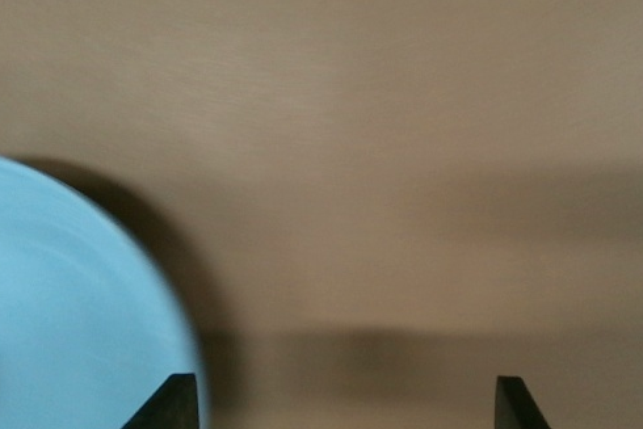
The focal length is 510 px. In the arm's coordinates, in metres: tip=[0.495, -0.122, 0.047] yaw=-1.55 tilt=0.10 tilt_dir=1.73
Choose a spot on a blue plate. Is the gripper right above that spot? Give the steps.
Blue plate: pixel (75, 326)
Spot straight below the gripper: (367, 344)
Error right in the image ≈ -0.133 m
Error up in the image ≈ 0.006 m
Image right, in the arm's axes = (cos(yaw), sin(yaw)) = (cos(-1.55), sin(-1.55)) = (0.021, -1.000)
Image up, in the arm's axes = (-sin(yaw), cos(yaw)) = (1.000, 0.021)
Move = error right × image right + error up × image up = -0.133 × (0.021, -1.000) + 0.006 × (1.000, 0.021) = (0.003, 0.133) m
Goal = tip + move = (0.495, -0.122) + (0.003, 0.133) = (0.498, 0.011) m
Distance to move = √(0.003² + 0.133²) = 0.133 m
Lined up (within 0.02 m)? 0.133 ≥ 0.02, so no
